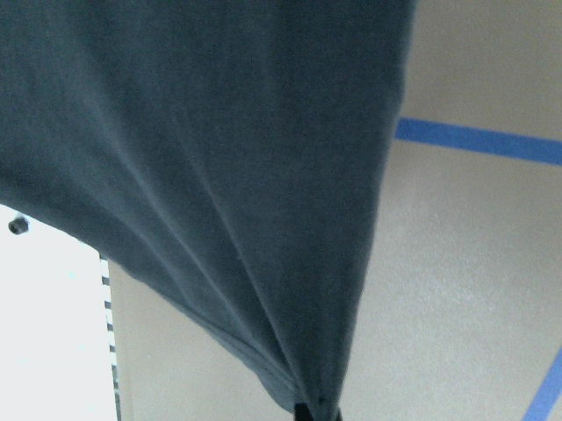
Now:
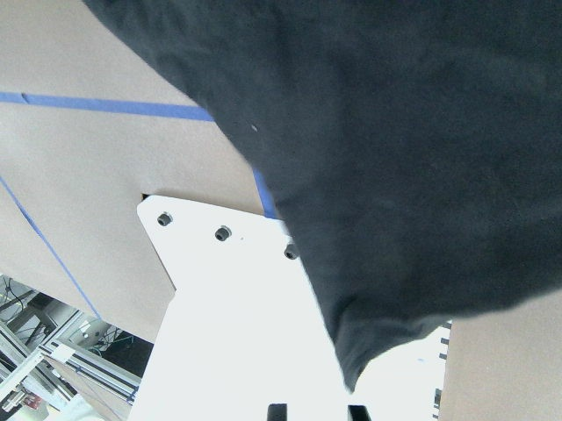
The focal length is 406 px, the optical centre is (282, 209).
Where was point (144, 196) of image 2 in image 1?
out of view
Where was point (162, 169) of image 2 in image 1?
out of view
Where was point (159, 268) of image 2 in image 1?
out of view
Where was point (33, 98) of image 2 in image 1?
out of view
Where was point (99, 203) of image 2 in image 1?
out of view
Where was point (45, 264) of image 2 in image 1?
out of view
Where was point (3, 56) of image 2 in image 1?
out of view
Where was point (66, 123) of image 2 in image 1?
out of view
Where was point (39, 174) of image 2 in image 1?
out of view
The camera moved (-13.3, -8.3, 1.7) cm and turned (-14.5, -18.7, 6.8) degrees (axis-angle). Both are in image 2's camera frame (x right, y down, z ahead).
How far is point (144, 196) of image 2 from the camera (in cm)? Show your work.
Match in image 1: out of view, so can't triangulate
Depth by eye ≈ 35.6 cm
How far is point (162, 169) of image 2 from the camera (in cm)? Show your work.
Match in image 1: out of view, so can't triangulate
Depth by eye ≈ 31.4 cm
